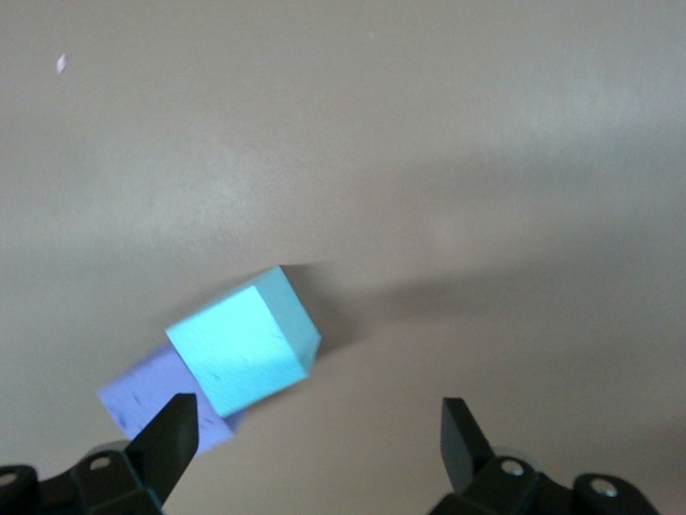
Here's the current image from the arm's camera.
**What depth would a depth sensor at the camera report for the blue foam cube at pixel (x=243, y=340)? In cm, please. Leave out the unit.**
23.0

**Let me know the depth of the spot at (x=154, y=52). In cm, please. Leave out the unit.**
26.3

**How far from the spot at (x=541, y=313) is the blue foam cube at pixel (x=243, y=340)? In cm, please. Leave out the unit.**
19.6

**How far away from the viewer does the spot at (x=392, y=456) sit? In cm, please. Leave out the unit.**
30.4

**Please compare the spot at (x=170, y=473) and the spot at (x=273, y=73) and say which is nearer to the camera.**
spot at (x=170, y=473)

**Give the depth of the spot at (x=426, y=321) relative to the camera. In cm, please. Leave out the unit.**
28.6

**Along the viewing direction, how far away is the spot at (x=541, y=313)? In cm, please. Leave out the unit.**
28.1

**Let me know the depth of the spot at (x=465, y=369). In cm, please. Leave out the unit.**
29.0

